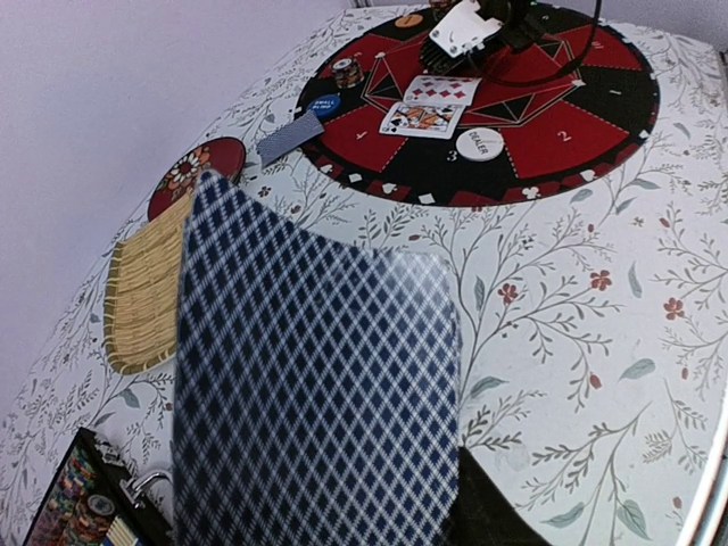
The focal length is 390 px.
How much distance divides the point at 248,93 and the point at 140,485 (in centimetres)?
58.0

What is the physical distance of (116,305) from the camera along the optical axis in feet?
1.205

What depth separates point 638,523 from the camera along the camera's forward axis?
0.158 metres

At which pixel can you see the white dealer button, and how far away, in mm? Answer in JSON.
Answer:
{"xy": [478, 142], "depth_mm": 354}

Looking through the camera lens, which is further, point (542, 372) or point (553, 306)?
point (553, 306)

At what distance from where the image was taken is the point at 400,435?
69 millimetres

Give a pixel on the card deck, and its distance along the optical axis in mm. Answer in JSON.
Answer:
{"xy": [307, 375], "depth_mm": 65}

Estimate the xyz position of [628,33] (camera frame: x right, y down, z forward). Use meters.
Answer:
(0.387, -0.339, 0.397)

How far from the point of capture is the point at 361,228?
1.145 feet

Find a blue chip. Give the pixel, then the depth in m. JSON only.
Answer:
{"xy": [322, 106], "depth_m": 0.473}

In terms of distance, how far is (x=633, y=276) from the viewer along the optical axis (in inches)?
9.53

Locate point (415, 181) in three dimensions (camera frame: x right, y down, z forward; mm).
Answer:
(51, -82, 356)

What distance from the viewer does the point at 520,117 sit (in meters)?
0.360

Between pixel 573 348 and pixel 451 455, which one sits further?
pixel 573 348

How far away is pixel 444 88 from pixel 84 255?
0.538 metres

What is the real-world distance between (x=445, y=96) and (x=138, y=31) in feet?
1.422

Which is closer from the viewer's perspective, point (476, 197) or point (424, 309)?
point (424, 309)

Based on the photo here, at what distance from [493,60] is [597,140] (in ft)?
0.629

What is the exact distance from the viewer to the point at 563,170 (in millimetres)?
311

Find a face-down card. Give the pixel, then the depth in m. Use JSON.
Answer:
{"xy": [290, 137], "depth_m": 0.452}

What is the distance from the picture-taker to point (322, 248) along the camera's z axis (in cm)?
7.4
